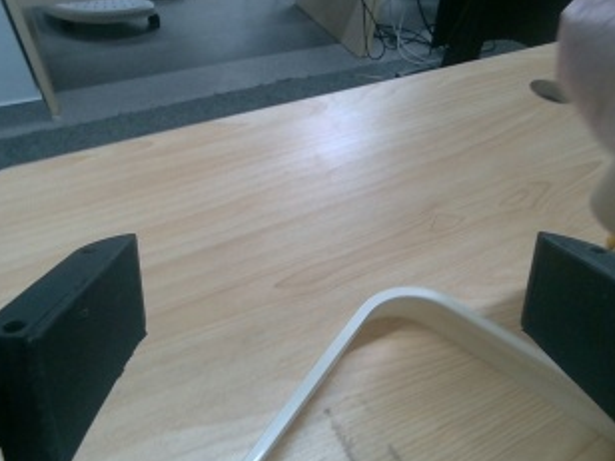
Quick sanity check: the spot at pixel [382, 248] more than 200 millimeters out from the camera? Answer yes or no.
yes
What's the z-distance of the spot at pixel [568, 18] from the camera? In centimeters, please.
approximately 13.4 centimeters
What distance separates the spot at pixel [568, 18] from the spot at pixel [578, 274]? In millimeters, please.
approximately 93 millimeters
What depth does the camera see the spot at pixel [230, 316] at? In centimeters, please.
approximately 25.7 centimeters
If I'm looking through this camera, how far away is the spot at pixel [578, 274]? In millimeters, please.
approximately 84 millimeters
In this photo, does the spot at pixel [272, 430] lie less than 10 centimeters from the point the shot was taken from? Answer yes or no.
no
